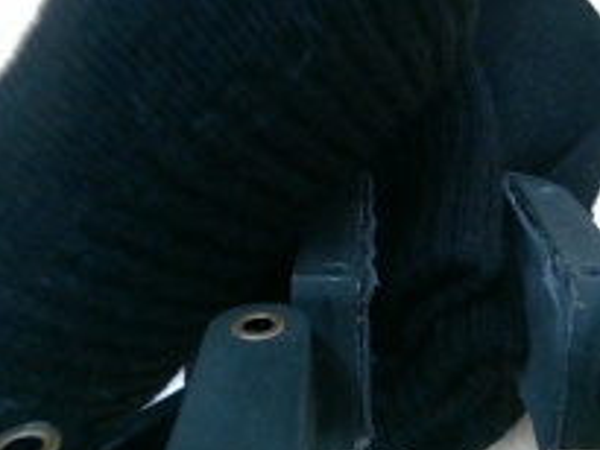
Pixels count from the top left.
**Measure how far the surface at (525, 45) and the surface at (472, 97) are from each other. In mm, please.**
14 millimetres.

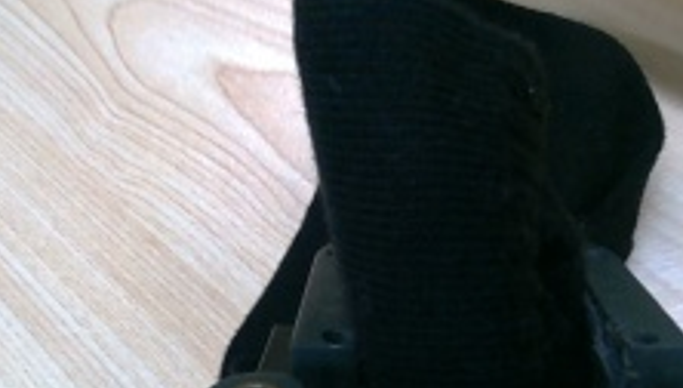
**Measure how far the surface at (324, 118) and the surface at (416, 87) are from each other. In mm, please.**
9 millimetres.

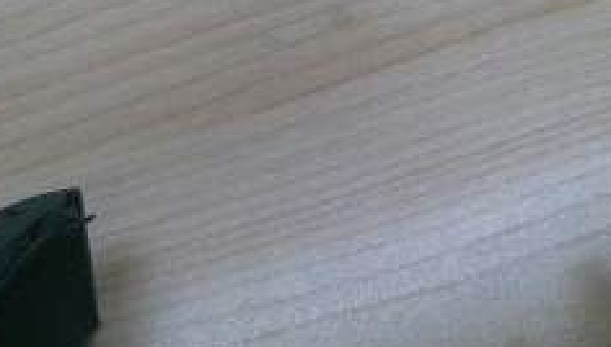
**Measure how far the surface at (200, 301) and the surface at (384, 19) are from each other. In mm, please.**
73 millimetres.

